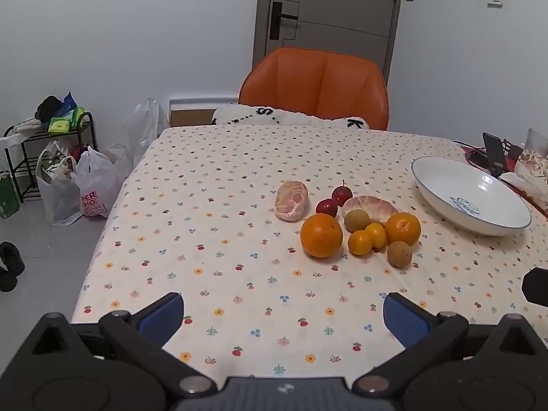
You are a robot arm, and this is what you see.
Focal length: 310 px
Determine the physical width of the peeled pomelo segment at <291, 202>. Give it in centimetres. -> Around 3.9 cm across.
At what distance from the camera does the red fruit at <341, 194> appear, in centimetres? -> Its depth is about 37.2 cm.
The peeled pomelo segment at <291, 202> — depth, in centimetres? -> That's 34.0 cm.
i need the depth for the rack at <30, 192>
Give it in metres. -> Its depth is about 1.573 m.
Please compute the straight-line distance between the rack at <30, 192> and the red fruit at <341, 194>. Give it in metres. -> Roughly 2.226 m in a straight line.
